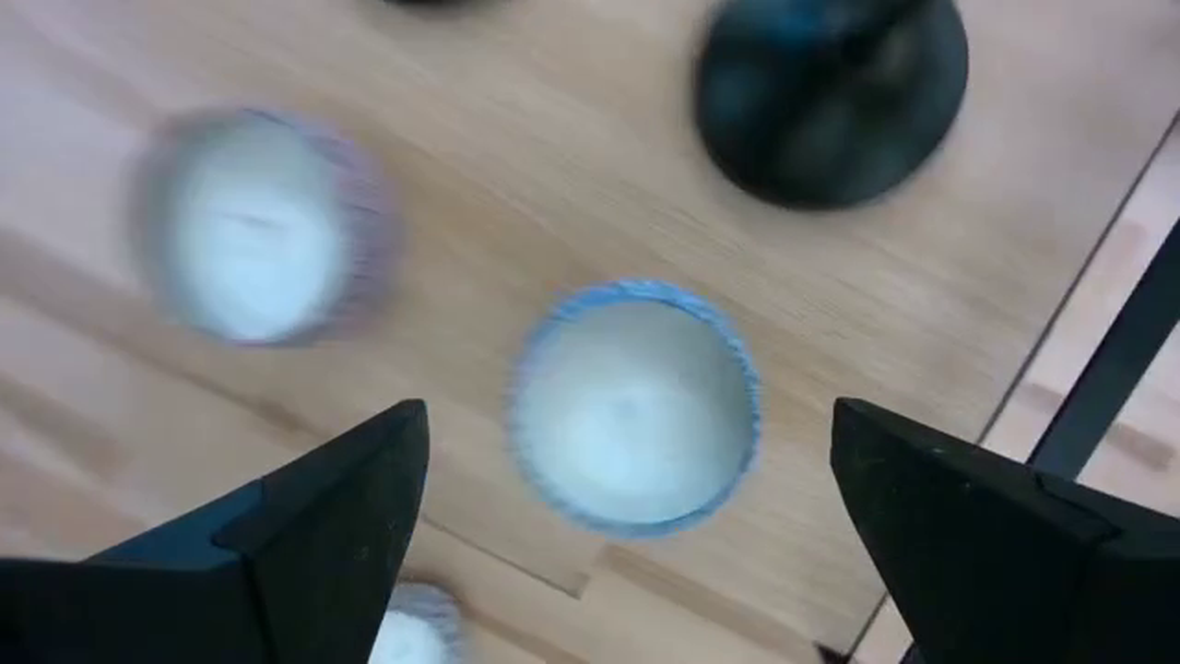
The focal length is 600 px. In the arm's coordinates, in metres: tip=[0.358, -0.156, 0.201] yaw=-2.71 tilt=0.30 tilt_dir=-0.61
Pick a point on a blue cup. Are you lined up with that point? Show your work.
Blue cup: at (635, 428)
Where the gripper would land: (652, 396)
Error right in the picture ~ -0.004 m
Error up in the picture ~ -0.008 m
Picture right, in the arm's axes = (cos(yaw), sin(yaw)) = (cos(-2.71), sin(-2.71)) = (-0.908, -0.418)
Picture up, in the arm's axes = (-sin(yaw), cos(yaw)) = (0.418, -0.908)
Move = error right * picture right + error up * picture up = -0.004 * (-0.908, -0.418) + (-0.008) * (0.418, -0.908) = (0.000, 0.009) m
New position = tip + move = (0.358, -0.156) + (0.000, 0.009) = (0.358, -0.147) m
Length of the move = sqrt(0.000**2 + 0.009**2) = 0.009 m
Lined up (within 0.02 m)? 0.009 < 0.02, so yes
